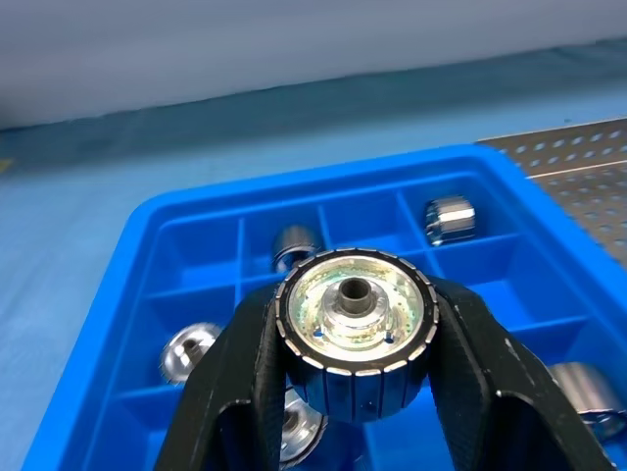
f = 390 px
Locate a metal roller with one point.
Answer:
(357,329)
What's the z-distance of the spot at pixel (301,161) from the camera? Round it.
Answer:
36 cm
